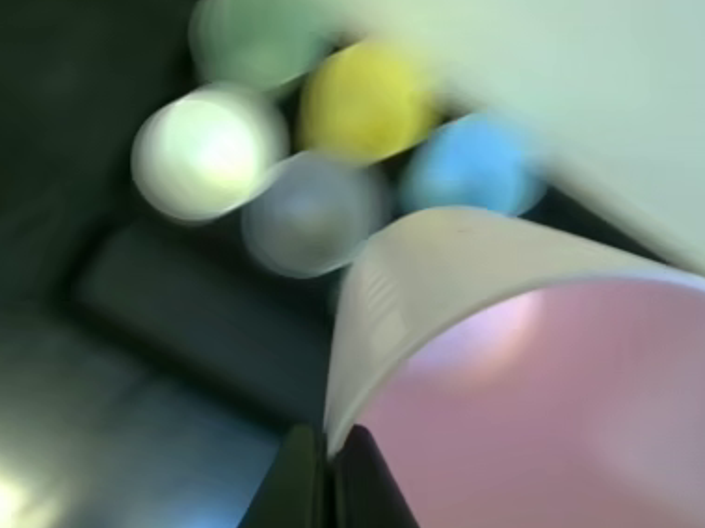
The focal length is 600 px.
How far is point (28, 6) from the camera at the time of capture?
1.354ft

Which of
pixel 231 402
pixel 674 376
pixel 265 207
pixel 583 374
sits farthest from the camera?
pixel 231 402

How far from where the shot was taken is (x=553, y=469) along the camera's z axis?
141 mm

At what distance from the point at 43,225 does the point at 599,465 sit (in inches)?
15.00

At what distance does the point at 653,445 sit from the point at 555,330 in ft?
0.108

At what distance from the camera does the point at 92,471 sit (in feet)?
1.273

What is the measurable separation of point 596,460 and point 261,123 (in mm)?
291

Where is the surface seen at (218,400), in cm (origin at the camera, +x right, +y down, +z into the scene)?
(-9.6, 9.8, 42.1)

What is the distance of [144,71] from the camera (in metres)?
0.432

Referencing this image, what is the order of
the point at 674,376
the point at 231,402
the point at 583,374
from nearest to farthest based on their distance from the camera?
the point at 674,376
the point at 583,374
the point at 231,402

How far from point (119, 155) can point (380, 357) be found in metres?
0.386

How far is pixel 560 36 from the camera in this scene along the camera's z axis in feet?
1.274

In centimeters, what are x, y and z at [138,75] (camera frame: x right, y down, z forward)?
(-15.7, -13.8, 43.1)

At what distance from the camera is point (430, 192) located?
410mm

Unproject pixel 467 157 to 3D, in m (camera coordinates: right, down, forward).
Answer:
(0.076, -0.072, 0.418)

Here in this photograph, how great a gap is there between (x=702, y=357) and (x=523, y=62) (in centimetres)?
32.1

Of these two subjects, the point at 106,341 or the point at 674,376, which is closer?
the point at 674,376

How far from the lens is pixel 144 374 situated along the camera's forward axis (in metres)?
0.407

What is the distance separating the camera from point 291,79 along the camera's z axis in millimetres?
381

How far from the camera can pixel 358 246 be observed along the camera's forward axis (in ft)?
1.237

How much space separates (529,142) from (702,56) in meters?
0.110

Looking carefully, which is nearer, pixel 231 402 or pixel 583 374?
pixel 583 374

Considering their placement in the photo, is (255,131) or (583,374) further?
(255,131)
